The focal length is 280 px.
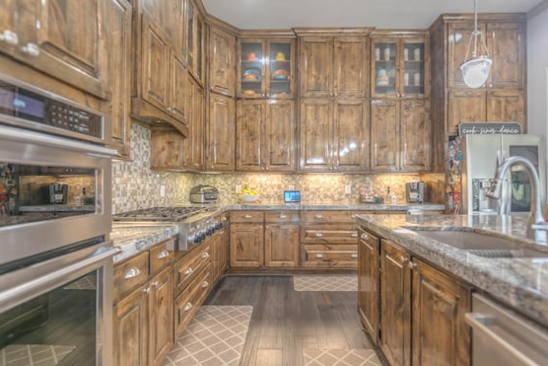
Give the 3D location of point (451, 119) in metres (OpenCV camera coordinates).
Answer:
(2.32, -0.83, 3.56)

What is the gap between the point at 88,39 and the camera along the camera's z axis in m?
1.01

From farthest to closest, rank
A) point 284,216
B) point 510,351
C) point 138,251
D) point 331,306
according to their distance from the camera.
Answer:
point 284,216 → point 331,306 → point 138,251 → point 510,351

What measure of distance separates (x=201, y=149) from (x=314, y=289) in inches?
85.7

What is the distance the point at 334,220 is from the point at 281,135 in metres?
1.40

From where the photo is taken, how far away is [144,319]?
1542 mm

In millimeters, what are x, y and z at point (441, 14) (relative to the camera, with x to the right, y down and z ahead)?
(2164, -2181, 3511)

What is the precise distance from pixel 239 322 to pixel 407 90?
3.72m

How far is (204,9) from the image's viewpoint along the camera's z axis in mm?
3483

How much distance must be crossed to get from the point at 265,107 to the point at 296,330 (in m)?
2.87

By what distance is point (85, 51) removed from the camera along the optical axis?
100 cm

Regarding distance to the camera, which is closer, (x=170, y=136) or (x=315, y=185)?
(x=170, y=136)

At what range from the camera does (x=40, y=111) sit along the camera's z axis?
0.80m

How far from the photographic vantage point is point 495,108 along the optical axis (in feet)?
11.6

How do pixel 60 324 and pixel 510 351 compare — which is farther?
pixel 60 324

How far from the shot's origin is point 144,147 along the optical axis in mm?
2689

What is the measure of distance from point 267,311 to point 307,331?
51 centimetres

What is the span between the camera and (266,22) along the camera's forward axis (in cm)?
376

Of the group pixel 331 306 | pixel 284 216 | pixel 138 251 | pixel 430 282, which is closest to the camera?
pixel 430 282

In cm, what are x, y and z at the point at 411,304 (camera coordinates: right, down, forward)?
(69, 61, 139)

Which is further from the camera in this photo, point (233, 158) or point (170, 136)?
point (233, 158)

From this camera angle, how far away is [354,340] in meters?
2.20

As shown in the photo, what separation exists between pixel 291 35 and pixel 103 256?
12.7ft
